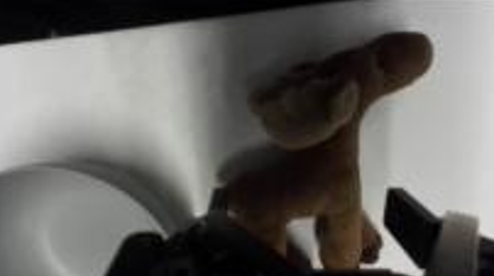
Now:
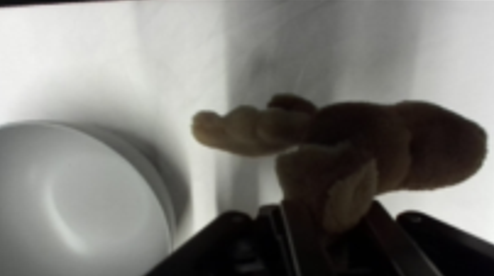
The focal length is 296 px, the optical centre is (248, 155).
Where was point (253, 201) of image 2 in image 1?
hidden
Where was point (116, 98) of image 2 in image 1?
[109, 132]
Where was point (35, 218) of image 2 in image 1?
[31, 265]
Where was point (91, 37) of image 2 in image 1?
[78, 72]
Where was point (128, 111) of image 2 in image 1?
[123, 143]
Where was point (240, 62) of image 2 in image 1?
[235, 84]
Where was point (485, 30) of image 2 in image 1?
[467, 34]
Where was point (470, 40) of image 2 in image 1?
[454, 44]
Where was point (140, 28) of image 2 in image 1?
[129, 58]
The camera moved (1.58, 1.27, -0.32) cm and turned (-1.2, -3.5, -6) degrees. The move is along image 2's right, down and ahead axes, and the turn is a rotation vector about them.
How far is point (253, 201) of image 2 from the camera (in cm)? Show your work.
Match in image 1: hidden, so can't triangulate
Depth by eye ≈ 26.2 cm
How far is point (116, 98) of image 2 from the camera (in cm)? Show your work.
Match in image 1: (109, 132)
Lens distortion: small
With the camera's turn undone = (109, 132) rotated by (1.2, 3.5, 6) degrees = (134, 113)
Parallax in x = 134 − 116 = 18 px
Pixels from centre = 134 − 248 = -114 px
Depth = (focal length × move right − pixels from centre × move ahead) / parallax = (296 × 1.58 − (-114) × (-0.32)) / 18 = (467.68 − 36.48) / 18 = 431.2 / 18 = 24.0 cm
